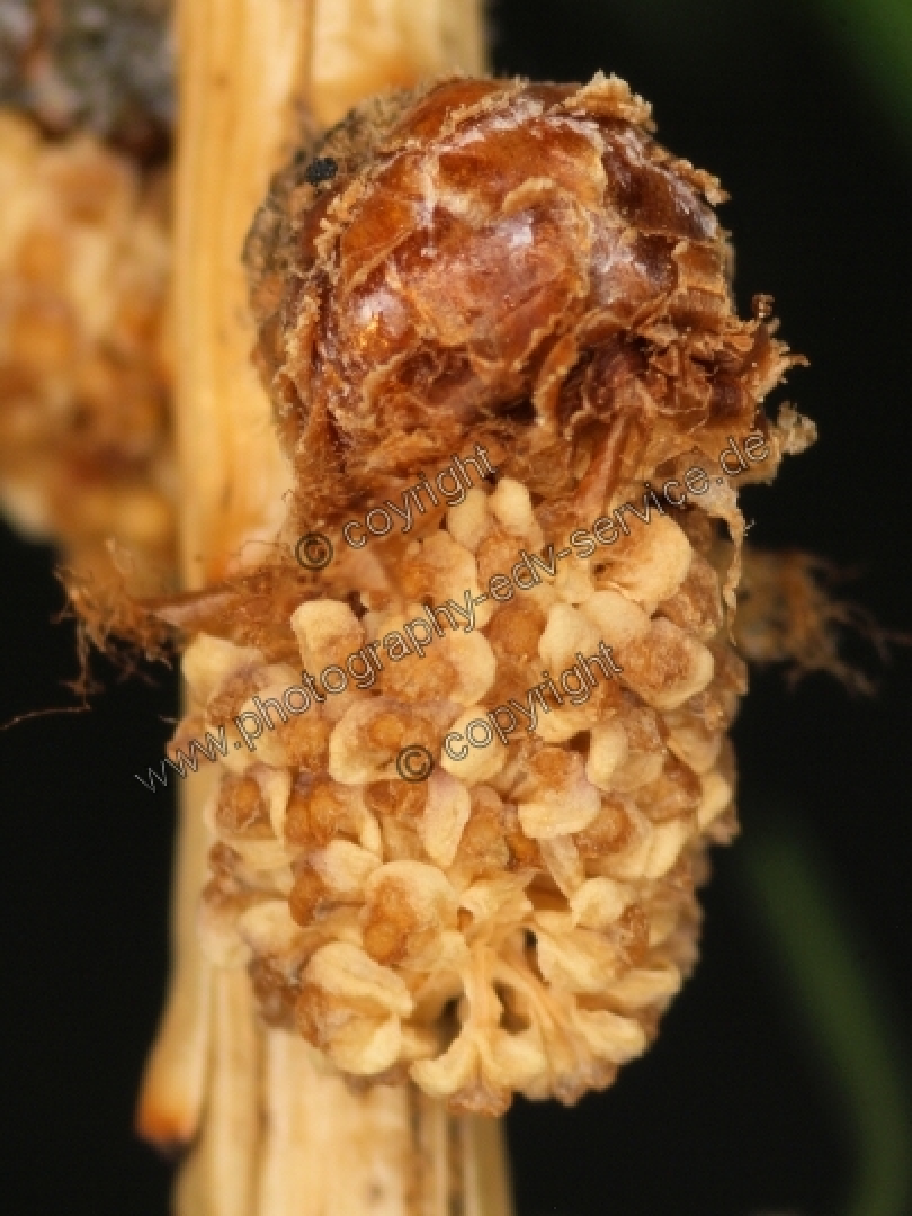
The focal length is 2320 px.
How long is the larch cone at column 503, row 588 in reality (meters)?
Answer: Somewhere around 0.010 m.
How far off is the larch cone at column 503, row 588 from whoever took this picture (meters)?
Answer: About 0.023 m.
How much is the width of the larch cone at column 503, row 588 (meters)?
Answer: About 0.005 m across.
